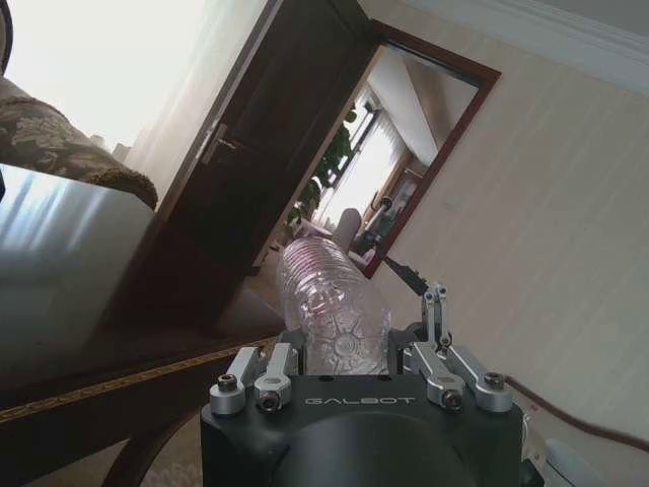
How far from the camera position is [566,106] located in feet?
7.081

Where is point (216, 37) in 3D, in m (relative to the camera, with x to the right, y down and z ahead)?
(-0.588, -1.132, 2.139)

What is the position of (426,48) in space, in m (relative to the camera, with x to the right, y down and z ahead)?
(0.628, -1.233, 2.462)

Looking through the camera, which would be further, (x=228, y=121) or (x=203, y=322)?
(x=228, y=121)

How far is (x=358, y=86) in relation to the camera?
8.747ft

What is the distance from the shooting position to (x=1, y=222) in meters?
0.441

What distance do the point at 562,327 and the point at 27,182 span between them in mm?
2348

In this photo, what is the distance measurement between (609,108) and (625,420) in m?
1.615

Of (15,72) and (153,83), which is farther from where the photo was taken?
(153,83)

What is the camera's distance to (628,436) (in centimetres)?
197.9

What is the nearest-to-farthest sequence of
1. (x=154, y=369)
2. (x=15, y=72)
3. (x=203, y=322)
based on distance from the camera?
(x=154, y=369), (x=203, y=322), (x=15, y=72)

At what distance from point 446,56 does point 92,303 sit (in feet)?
8.317

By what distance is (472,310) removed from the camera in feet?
7.461

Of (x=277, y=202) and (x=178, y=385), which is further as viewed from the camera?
(x=277, y=202)

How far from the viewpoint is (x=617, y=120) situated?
2.070 m

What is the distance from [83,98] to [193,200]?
1010 millimetres

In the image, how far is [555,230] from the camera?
7.038 feet

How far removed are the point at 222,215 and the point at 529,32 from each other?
206.1 centimetres

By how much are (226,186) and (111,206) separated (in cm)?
167.9

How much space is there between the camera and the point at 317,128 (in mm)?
2594

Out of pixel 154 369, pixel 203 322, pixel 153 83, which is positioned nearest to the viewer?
pixel 154 369

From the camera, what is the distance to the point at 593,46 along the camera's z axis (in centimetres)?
210.7

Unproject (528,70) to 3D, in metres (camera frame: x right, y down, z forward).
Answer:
(1.152, -0.997, 2.236)
